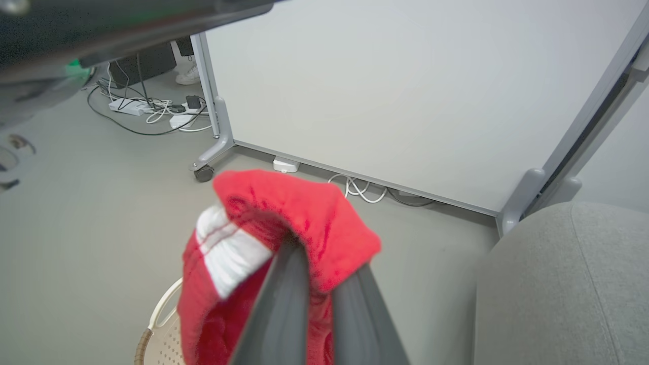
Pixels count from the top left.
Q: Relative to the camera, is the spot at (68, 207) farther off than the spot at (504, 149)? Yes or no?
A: Yes
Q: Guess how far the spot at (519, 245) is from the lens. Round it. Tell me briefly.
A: Approximately 0.38 meters.
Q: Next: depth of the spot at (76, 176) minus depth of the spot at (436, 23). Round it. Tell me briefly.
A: Roughly 0.37 meters farther from the camera.
